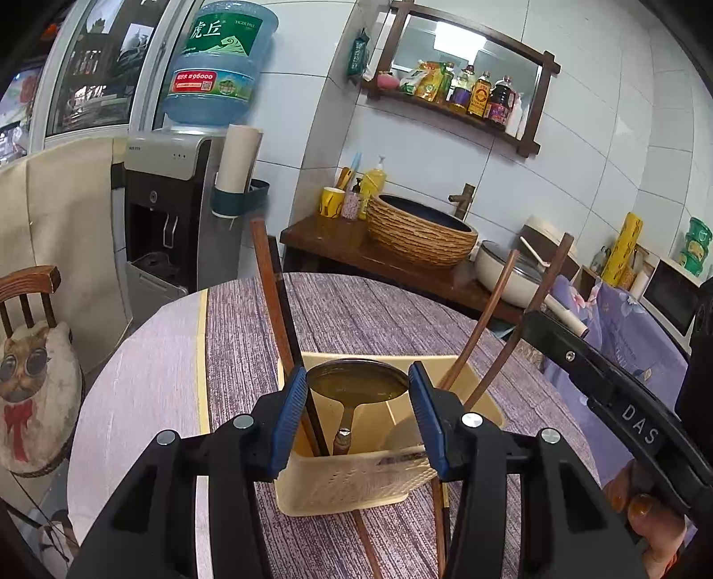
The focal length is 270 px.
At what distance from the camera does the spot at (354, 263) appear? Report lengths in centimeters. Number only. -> 75.7
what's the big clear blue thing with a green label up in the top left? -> a large water bottle
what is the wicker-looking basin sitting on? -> a dark brown wooden counter
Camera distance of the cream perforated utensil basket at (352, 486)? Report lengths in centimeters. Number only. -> 14.5
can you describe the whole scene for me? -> it's a white-tiled room with a round table in the middle, covered by a streaky purplish-grey cloth and holding a cream basket of chopsticks and a ladle. behind it there's a wooden counter with a woven basin under a mirror with a shelf of bottles, and a water dispenser stands to the left. black gripper jaws with blue tips reach in from the bottom.
